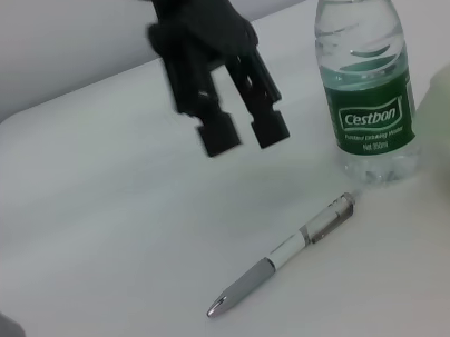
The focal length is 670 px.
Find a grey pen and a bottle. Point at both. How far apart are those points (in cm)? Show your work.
Grey pen: pixel (340, 209), depth ≈ 47.0 cm
Bottle: pixel (360, 45), depth ≈ 44.4 cm
Difference in the image plane ≈ 11.0 cm
Depth difference = 47.0 − 44.4 = 2.6 cm
Distance = √(difference in the image plane² + depth difference²) = √(11.0² + 2.6²) = 11.3 cm
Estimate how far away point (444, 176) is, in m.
0.481
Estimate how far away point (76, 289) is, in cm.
49.6
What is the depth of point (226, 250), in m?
0.482
